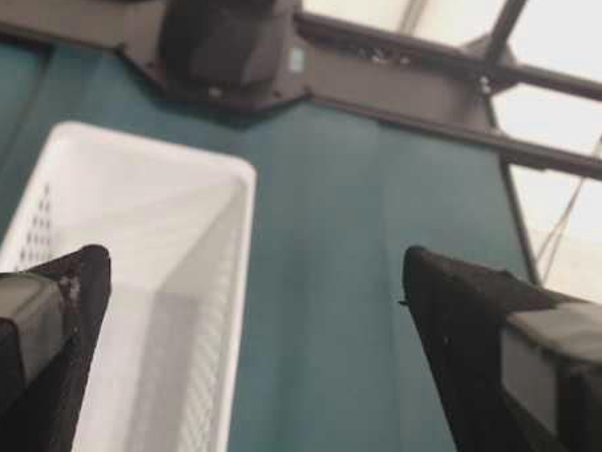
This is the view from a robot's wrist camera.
Q: Is the camera more than 30 in away from point (x=152, y=212)? Write 1 for yes and 0 for no.
A: 0
Q: From the camera, how far is the basket near (x=202, y=375)?
A: I'd say 20.8 in.
Q: I need to know: is point (x=134, y=91) over 10 in from the camera? Write 1 for yes and 0 for no.
A: 1
Q: From this vantage point, how far off is point (x=315, y=314)?
A: I'd say 25.7 in.
Q: How far are the basket near (x=202, y=375) and point (x=394, y=378) from each other?
A: They're about 6.6 in apart.
Q: Given 20 in, is point (x=401, y=108) nearer the camera than that? Write 1 for yes and 0 for no.
A: 0
